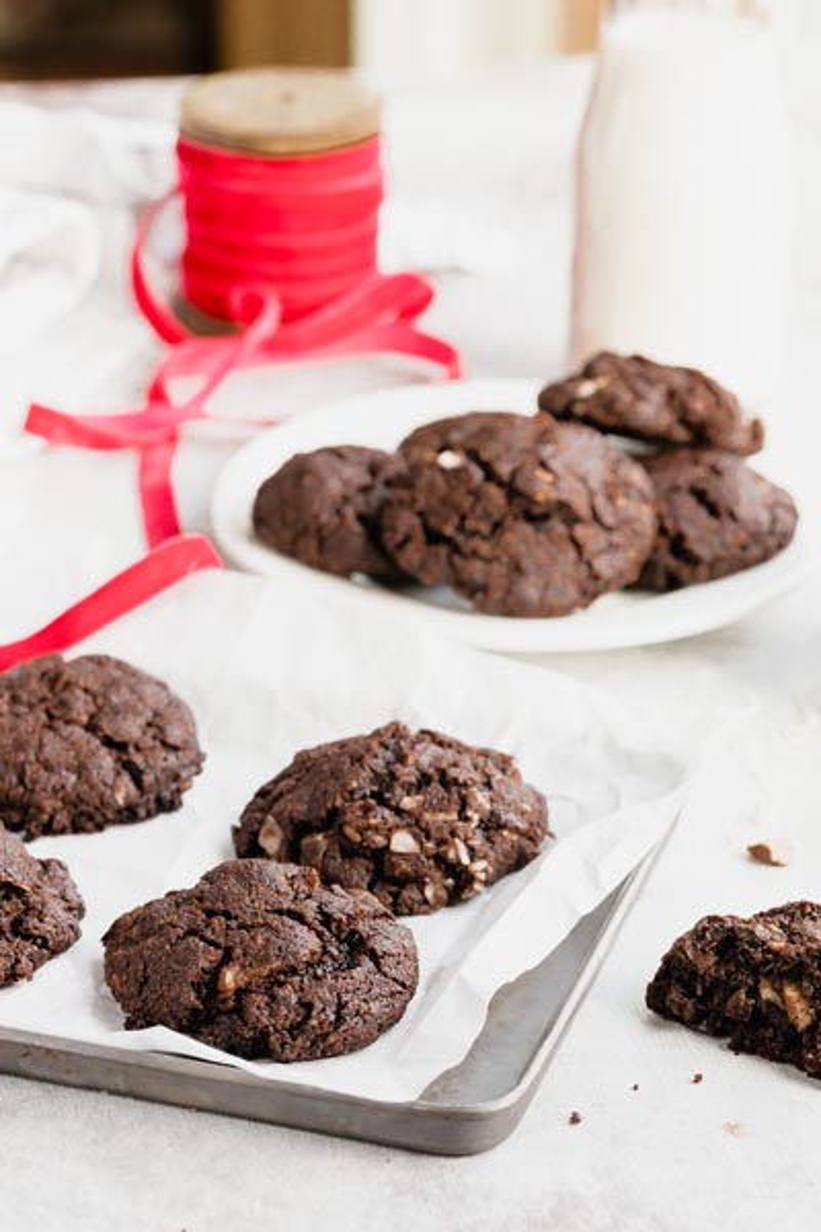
Need to know the nearer one: the chocolate cookie at (263, 964) or the white ceramic plate.
The chocolate cookie
How far is the chocolate cookie at (263, 964) located from the chocolate cookie on baking tray at (399, 818), in millimeters?
69 mm
Give me the range from the camera to the point at (774, 931). [millimeters]
717 mm
